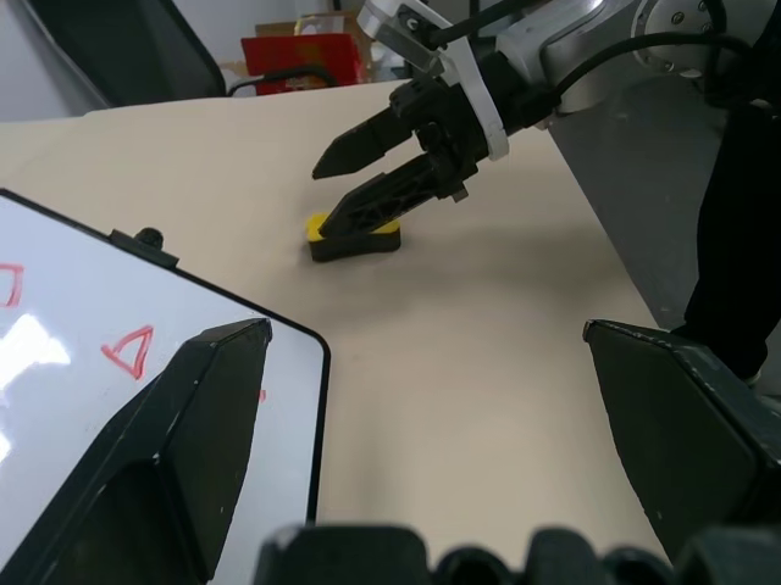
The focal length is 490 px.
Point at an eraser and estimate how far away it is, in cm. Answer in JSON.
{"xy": [386, 238], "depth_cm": 34.1}
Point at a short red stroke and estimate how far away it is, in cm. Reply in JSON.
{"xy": [17, 271], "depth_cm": 15.9}
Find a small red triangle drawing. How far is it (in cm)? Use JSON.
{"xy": [144, 334], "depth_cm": 17.9}
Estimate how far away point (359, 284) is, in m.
0.33
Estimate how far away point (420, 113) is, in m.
0.26
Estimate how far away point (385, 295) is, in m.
0.32
